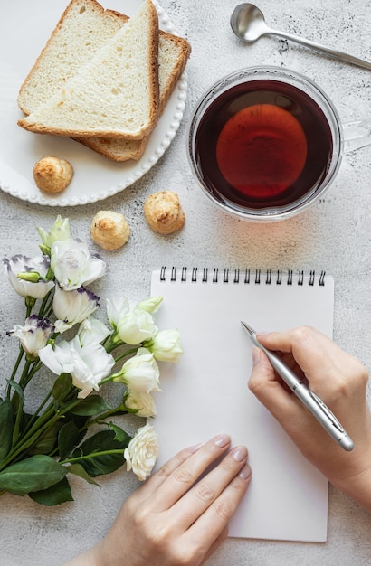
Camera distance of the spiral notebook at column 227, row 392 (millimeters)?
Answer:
approx. 825 mm
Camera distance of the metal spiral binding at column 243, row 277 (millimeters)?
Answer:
approx. 827 mm
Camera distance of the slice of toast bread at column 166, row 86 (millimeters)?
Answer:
approx. 806 mm
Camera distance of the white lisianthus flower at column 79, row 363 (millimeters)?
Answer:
approx. 751 mm
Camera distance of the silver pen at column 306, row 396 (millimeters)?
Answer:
approx. 755 mm
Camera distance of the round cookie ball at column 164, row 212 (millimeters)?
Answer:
approx. 810 mm
